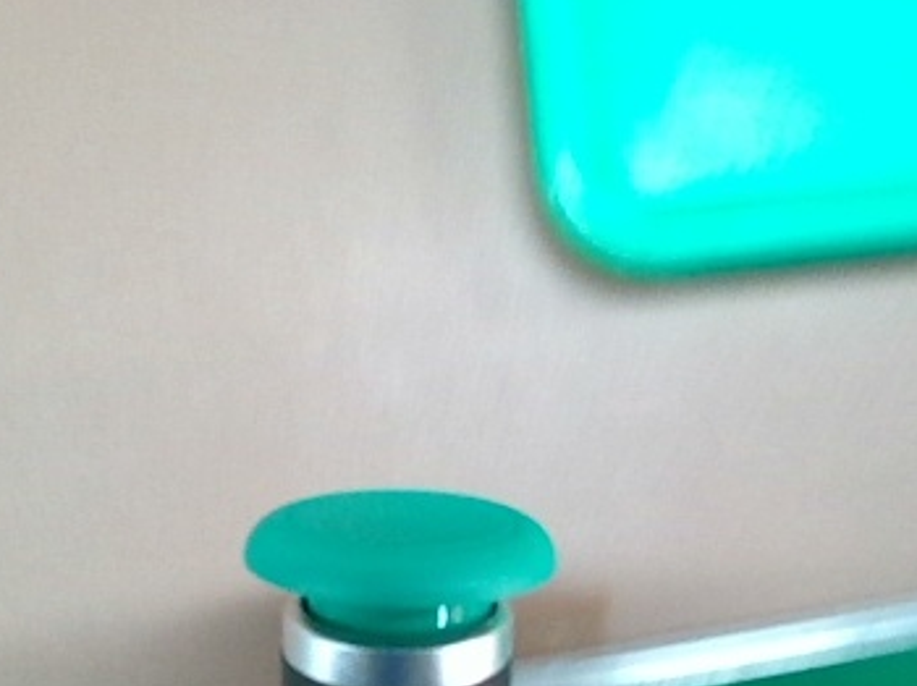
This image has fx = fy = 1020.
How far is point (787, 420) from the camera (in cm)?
27.7
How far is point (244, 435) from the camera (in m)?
0.276
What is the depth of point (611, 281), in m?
0.275
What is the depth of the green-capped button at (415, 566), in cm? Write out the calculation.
True size ≈ 3.9 cm
Endpoints: (250, 566), (554, 566)
Size in pixels = 554 - 250 = 304 px
Distance = focal length × true size / size in pixels = 1020 × 3.9 / 304 = 13.1 cm
